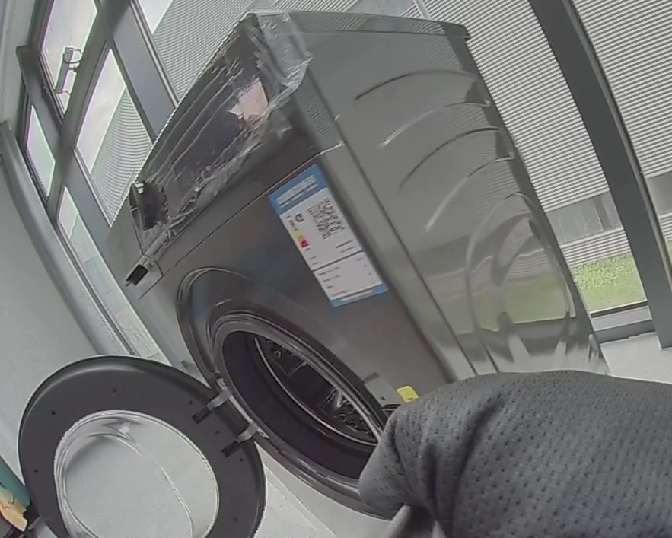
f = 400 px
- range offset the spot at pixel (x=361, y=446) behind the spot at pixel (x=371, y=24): 28 cm
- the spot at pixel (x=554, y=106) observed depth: 76 cm
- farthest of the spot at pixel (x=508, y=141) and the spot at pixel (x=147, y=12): The spot at pixel (x=147, y=12)
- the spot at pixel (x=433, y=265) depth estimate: 33 cm
